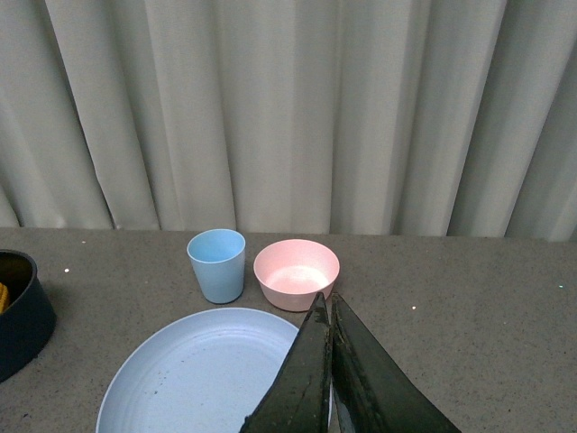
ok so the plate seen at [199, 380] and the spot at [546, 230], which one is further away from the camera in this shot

The spot at [546, 230] is more distant.

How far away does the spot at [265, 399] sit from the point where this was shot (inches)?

Its depth is about 2.5 in.

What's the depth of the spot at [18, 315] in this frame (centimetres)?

About 39.4 cm.

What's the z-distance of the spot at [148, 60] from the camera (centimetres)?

Somewhere near 52.1 cm.

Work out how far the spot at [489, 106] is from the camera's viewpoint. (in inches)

Looks like 21.9 in.

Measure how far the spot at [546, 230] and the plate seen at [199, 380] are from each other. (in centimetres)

~62.1 cm

